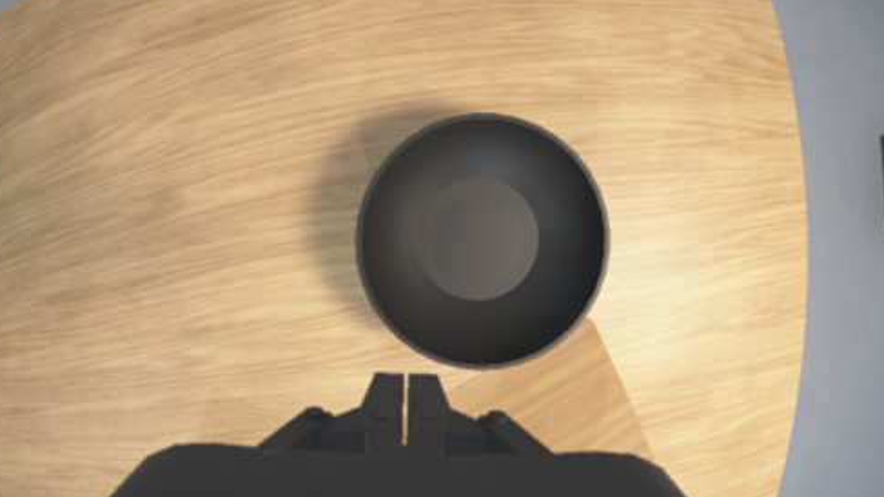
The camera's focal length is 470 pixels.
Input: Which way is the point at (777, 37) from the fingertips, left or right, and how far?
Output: 27.6 centimetres right
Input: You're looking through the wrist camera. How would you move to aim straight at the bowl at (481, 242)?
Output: 4.2 centimetres right, then 3.1 centimetres up
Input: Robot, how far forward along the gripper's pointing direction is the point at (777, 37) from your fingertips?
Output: 14.5 centimetres
